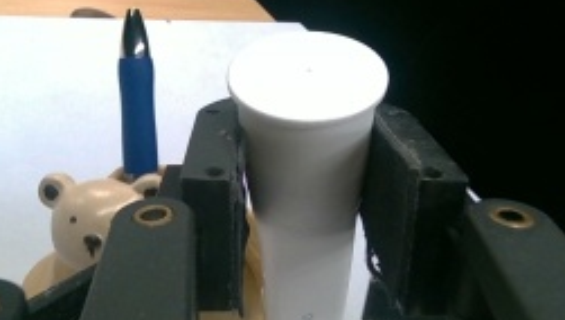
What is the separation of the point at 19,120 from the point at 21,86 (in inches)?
1.14

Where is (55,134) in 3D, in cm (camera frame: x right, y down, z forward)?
(-12.7, -1.4, 26.5)

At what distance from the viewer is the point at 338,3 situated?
47.75 inches

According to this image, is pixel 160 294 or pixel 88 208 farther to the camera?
pixel 88 208

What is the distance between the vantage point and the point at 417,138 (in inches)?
3.57

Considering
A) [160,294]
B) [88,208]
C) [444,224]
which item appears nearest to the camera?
[160,294]

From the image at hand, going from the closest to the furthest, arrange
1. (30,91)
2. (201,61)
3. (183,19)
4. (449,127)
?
(30,91) → (201,61) → (183,19) → (449,127)

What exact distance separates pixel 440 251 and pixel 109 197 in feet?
0.273

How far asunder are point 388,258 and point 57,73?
27.3cm

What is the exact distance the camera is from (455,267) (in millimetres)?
81

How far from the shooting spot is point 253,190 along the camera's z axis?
102 millimetres

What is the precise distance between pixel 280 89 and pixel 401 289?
0.042m

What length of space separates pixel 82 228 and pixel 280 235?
5.0cm

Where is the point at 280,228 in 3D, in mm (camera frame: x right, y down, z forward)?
(-1, 14, 103)

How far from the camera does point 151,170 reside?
16.4cm

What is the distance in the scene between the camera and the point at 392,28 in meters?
1.147

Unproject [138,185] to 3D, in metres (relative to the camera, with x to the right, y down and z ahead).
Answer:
(-0.039, 0.007, 0.130)

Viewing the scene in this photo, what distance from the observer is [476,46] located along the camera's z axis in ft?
3.452

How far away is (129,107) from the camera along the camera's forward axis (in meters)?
0.156

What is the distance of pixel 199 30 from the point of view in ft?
1.417

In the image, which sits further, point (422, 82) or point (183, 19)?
point (422, 82)

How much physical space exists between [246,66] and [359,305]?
0.235 m

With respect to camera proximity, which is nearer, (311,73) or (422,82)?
(311,73)
